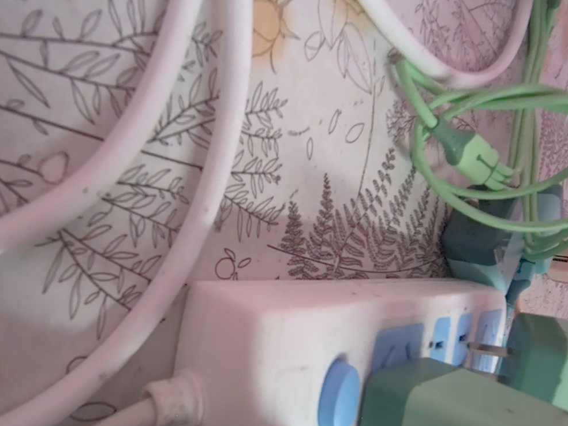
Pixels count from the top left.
[request] please estimate depth for pixel (x=336, y=88)
(in millimetres) Digits only.
[reply] 136
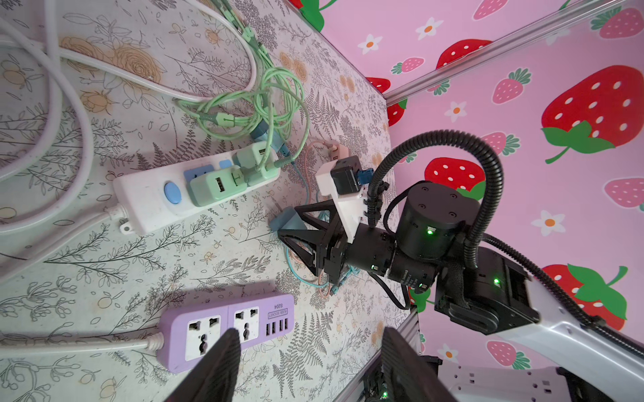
[request] please estimate depth for pixel (x=470, y=189)
(in millimetres) Digits only.
[reply] 689
